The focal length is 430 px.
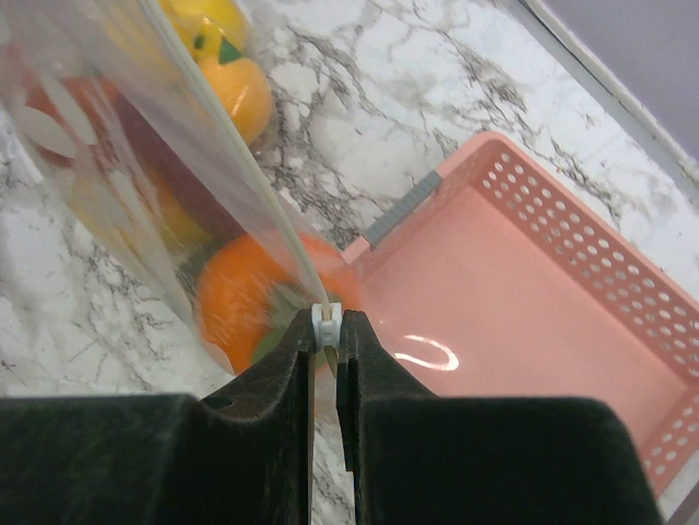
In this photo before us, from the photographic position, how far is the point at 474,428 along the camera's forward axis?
0.033 m

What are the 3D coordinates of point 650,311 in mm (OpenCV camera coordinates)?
(247, 38, 351)

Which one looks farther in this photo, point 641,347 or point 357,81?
point 357,81

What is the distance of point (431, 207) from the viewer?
388mm

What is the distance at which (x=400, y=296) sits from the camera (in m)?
0.396

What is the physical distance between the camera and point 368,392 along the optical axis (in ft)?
0.258

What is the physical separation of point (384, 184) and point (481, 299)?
0.473 feet

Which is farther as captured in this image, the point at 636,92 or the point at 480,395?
the point at 636,92

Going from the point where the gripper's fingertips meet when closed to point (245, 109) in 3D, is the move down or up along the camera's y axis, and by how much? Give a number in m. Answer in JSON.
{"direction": "up", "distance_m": 0.154}

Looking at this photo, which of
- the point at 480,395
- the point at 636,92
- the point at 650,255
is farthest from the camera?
the point at 636,92

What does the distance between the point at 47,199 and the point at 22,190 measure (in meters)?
0.029

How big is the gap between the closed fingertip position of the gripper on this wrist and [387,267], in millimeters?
257

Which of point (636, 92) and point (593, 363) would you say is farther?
point (636, 92)

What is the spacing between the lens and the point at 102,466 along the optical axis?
0.102ft

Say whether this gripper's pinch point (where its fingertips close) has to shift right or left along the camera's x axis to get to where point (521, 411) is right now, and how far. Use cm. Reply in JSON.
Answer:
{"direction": "right", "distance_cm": 2.0}

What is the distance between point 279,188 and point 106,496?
410mm

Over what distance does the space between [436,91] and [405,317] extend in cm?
24.4

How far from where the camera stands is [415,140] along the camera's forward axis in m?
0.440

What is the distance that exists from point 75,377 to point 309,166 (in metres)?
0.289

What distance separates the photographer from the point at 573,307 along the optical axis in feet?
1.298

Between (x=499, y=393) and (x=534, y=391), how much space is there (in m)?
0.031

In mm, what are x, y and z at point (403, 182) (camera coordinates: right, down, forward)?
(52, -82, 428)

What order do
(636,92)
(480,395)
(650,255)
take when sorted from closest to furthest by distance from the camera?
(480,395) → (650,255) → (636,92)

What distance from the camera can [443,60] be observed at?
1.529 feet

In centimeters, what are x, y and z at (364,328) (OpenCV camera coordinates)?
(0.4, 1.8, 12.1)

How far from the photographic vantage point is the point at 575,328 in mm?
391

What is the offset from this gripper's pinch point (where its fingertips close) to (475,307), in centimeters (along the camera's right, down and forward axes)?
(12.1, 2.2, 24.6)
